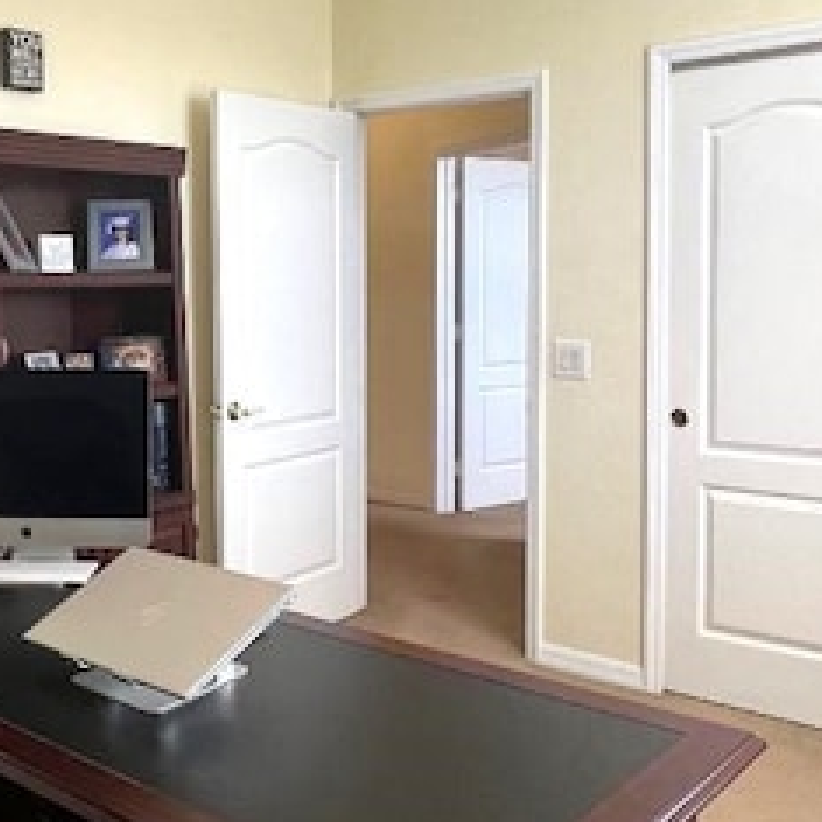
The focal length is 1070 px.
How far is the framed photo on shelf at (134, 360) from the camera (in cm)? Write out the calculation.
Edge pixels: (98, 358), (166, 358)
Actual size ≈ 20.8 cm
Size in pixels = 166 − 98 = 68 px
Depth = focal length × actual size / size in pixels = 1070 × 20.8 / 68 = 327.3 cm
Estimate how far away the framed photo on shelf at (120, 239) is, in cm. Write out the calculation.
Edge pixels: (120, 198), (120, 271)
Actual size ≈ 21.7 cm
Size in pixels = 271 − 198 = 73 px
Depth = focal length × actual size / size in pixels = 1070 × 21.7 / 73 = 318.1 cm
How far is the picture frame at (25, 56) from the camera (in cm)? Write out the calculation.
Edge pixels: (22, 27), (22, 93)
Actual size ≈ 19.6 cm
Size in pixels = 93 − 27 = 66 px
Depth = focal length × actual size / size in pixels = 1070 × 19.6 / 66 = 317.8 cm
